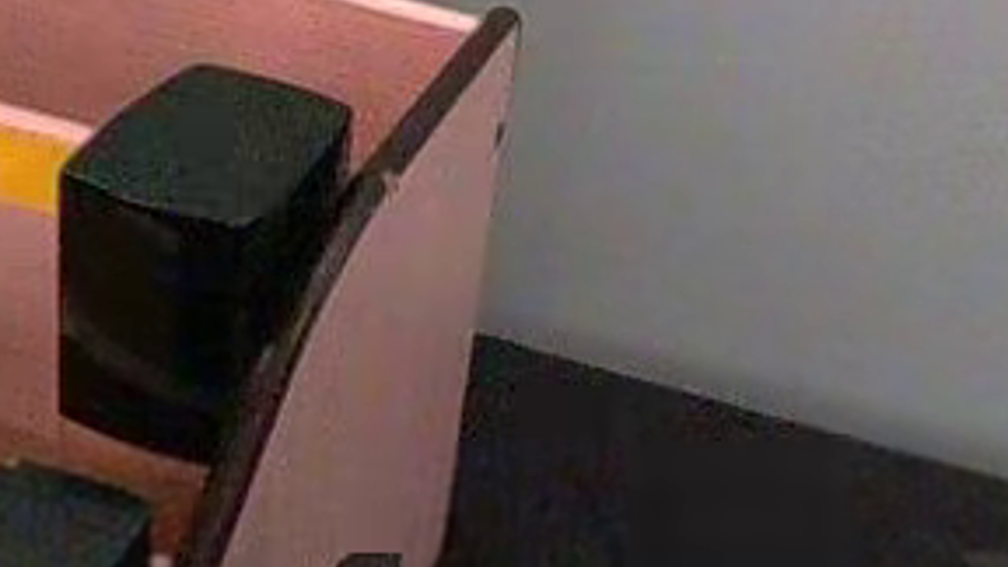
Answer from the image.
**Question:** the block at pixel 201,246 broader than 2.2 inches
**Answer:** No.

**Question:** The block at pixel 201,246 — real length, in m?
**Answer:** 0.053 meters.

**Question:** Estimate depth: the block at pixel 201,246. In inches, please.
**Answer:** 6.7 inches.

